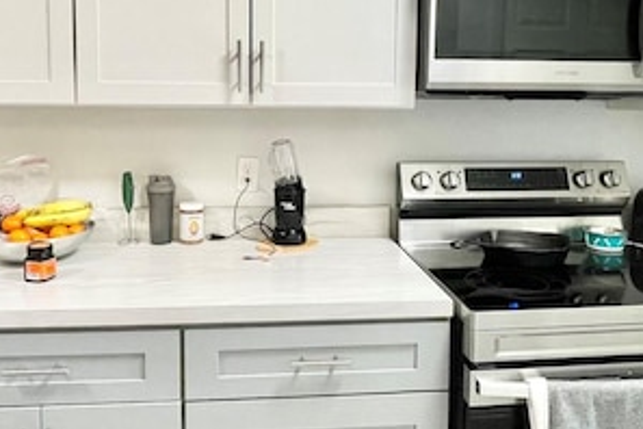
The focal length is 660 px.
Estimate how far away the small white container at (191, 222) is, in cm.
198.2
